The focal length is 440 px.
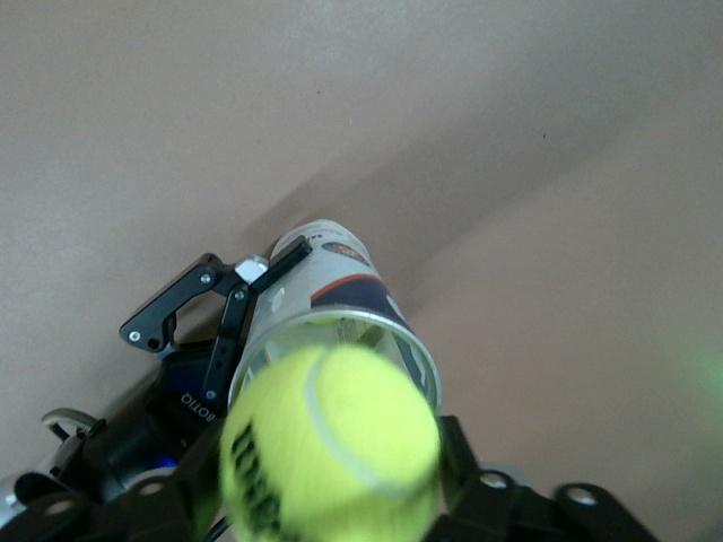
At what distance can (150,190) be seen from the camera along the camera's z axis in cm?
31.4

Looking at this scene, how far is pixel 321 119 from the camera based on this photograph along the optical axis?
0.32 m

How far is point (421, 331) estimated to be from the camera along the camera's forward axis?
15.20 inches

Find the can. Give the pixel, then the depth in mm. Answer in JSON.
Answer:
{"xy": [329, 293], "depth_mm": 180}

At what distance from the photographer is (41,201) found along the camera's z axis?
305 millimetres

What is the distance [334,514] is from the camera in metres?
0.11

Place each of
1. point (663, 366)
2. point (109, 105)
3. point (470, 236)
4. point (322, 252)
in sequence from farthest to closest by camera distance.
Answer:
point (663, 366), point (470, 236), point (109, 105), point (322, 252)

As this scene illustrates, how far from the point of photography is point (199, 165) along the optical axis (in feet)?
1.03

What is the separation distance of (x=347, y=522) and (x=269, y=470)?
24mm

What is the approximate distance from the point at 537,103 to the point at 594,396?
0.30 meters

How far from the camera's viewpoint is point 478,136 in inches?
13.31

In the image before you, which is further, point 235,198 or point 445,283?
point 445,283

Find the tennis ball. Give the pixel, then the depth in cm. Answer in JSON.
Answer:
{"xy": [329, 447], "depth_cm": 11.4}

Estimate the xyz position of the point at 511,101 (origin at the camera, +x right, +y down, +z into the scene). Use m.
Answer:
(0.113, -0.132, 0.333)

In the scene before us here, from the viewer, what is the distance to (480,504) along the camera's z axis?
0.329 feet

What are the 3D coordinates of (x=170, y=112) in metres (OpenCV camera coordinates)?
(-0.134, -0.111, 0.299)

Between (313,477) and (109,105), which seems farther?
(109,105)

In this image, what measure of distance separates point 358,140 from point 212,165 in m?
0.11
